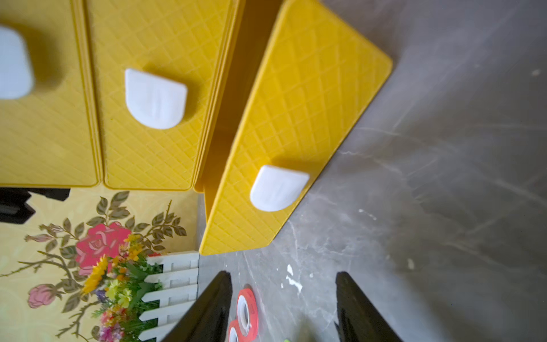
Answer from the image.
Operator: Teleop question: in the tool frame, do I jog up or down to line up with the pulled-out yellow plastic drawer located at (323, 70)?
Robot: Up.
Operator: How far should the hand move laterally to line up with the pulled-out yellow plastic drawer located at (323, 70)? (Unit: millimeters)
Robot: Right 21 millimeters.
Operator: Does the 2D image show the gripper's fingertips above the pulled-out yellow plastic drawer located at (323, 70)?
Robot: No.
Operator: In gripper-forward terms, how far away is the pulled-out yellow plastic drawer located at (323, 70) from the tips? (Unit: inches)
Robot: 1.6 inches.
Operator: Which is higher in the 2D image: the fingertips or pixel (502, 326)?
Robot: The fingertips.
